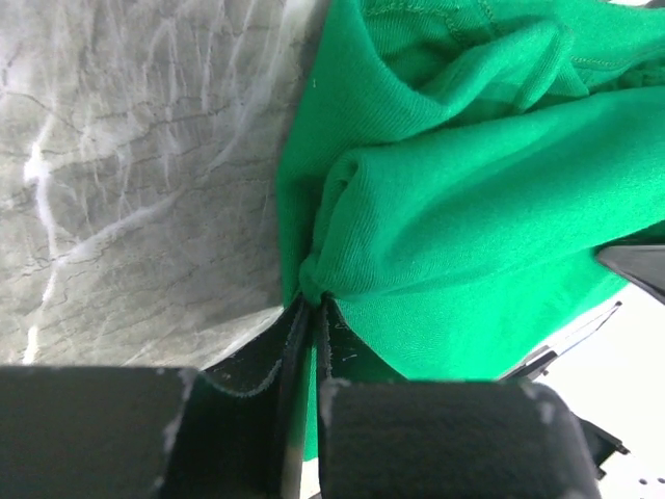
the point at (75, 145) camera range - 8 cm
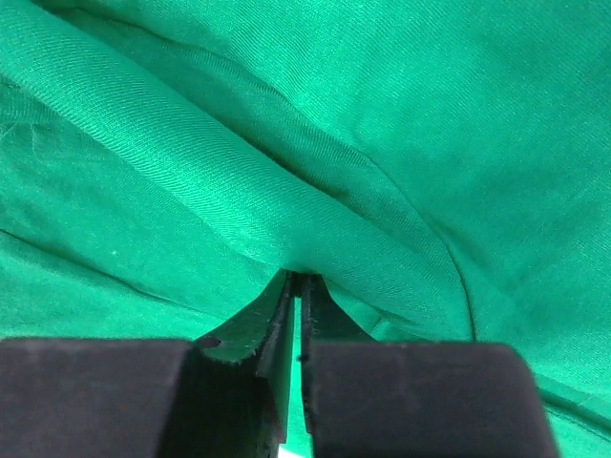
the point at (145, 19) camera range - 11 cm
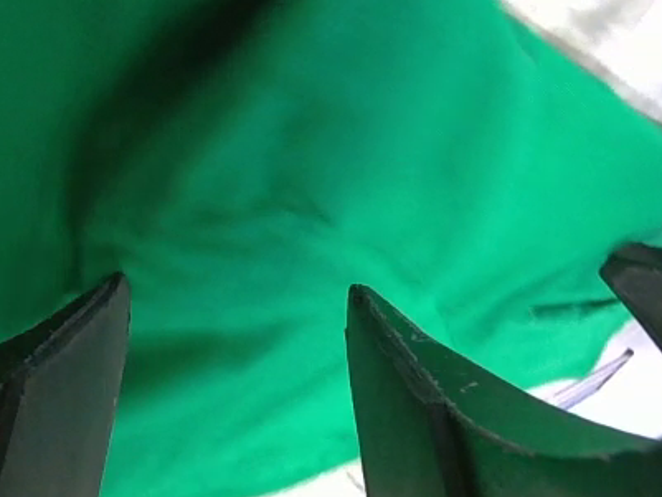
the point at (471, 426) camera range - 7 cm
